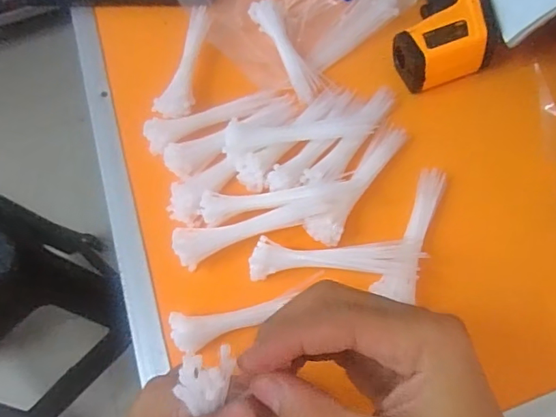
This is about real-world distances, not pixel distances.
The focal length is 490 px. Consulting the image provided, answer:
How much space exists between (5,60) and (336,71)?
5.702 feet

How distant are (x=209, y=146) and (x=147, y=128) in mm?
45

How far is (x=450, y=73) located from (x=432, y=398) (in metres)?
0.25

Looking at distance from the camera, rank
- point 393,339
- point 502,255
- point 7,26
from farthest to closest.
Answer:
point 7,26, point 502,255, point 393,339

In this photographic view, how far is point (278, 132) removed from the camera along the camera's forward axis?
346 millimetres

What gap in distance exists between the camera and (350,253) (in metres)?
0.30

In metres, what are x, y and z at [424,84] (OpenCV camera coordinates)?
(0.108, -0.090, 0.351)

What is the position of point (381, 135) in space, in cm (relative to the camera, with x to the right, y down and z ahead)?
(7.4, -5.1, 34.0)

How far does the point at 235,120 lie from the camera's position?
1.134 feet

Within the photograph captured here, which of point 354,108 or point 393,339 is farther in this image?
point 354,108

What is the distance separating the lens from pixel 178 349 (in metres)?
0.29

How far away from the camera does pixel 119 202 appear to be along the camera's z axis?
358 millimetres

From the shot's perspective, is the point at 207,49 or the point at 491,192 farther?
the point at 207,49

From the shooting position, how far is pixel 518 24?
0.33 meters

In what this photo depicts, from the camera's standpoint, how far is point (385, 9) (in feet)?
1.29

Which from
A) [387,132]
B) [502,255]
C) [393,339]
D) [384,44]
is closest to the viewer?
[393,339]

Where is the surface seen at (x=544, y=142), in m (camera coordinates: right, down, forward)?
(0.183, -0.046, 0.317)

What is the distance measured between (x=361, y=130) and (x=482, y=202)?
0.320ft

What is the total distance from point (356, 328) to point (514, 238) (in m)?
0.17

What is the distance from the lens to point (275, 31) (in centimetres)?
39.0

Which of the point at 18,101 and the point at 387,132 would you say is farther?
the point at 18,101

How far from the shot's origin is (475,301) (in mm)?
292

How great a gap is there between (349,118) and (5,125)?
5.760 ft
